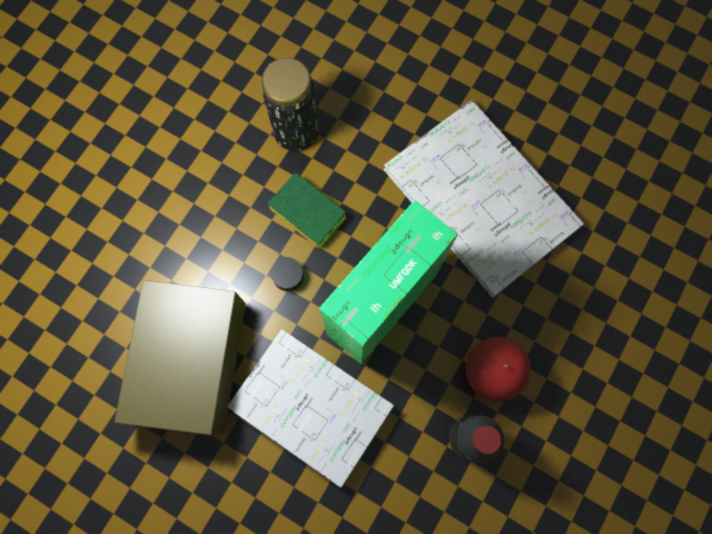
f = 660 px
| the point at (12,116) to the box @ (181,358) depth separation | 0.161 metres |
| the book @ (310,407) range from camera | 0.836 metres |
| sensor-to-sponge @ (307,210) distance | 0.900 metres |
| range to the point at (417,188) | 0.917 metres |
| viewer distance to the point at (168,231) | 0.919 metres |
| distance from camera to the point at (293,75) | 0.808 metres |
